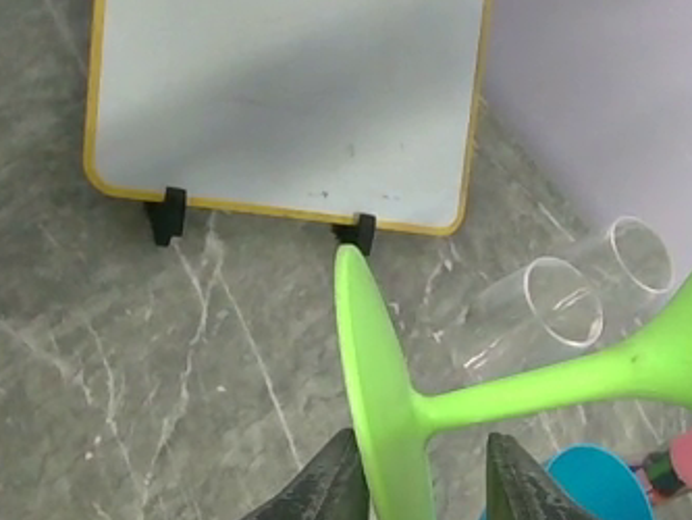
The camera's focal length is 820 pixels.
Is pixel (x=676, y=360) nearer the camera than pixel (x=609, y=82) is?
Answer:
yes
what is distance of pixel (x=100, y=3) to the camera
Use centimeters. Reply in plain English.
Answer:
About 52.2 cm.
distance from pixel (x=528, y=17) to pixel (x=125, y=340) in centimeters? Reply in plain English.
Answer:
~51.9 cm
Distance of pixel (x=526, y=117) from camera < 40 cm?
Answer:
no
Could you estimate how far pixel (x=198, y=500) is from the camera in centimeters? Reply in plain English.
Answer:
It's about 48.5 cm away.
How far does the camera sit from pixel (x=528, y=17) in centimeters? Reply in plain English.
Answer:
Roughly 81.1 cm from the viewpoint.
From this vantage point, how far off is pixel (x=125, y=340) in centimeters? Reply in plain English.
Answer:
Roughly 51.7 cm from the viewpoint.
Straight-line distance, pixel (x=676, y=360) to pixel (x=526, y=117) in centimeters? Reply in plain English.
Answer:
Estimated: 73.6 cm.
